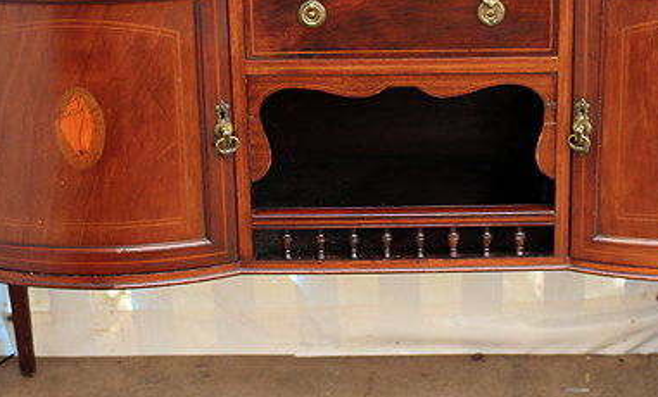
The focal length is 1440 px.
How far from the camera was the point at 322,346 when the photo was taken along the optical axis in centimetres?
279

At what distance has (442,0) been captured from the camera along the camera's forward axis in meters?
1.96

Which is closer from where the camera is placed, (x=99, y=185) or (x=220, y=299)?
(x=99, y=185)

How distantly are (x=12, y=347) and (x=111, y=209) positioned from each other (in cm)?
87

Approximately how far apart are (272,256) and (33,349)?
817 millimetres

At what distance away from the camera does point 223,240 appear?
6.88 feet

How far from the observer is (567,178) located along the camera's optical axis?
2.04 meters

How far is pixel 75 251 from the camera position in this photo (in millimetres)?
2086

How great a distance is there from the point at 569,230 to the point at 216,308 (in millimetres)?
906

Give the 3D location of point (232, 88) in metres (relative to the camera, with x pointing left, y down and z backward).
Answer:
(0.13, -0.15, -2.01)

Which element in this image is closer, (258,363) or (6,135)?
(6,135)

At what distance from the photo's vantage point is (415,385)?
8.74ft

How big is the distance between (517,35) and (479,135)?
48 cm

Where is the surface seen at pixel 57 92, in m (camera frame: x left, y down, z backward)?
(0.37, -0.15, -2.00)

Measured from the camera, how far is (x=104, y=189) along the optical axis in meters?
2.05

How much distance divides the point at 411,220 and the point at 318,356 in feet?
2.50

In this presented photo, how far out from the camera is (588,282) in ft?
8.94

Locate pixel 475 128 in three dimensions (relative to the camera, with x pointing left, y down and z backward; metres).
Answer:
(-0.25, -0.12, -2.43)

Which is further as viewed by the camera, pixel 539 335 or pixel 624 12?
pixel 539 335

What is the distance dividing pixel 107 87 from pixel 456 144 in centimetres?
68

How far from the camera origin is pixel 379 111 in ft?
8.02
